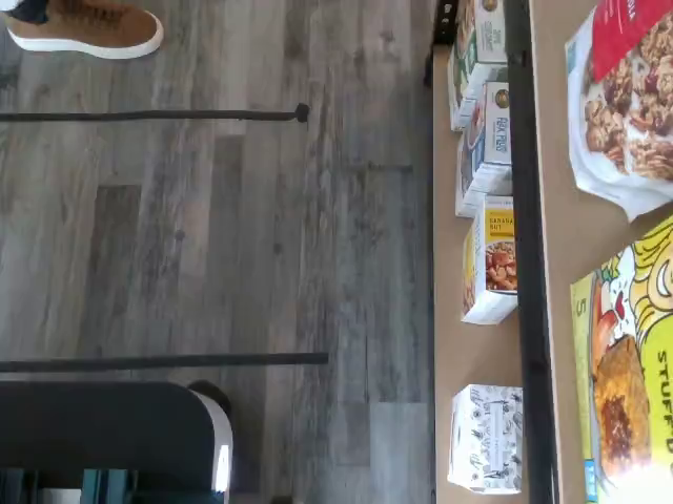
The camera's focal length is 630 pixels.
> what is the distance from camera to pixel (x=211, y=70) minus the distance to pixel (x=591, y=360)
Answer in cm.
94.9
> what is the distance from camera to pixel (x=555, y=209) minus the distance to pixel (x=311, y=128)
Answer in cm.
-84.4
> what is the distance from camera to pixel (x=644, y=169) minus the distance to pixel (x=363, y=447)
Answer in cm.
-70.9
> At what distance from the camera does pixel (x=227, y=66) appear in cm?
125.6
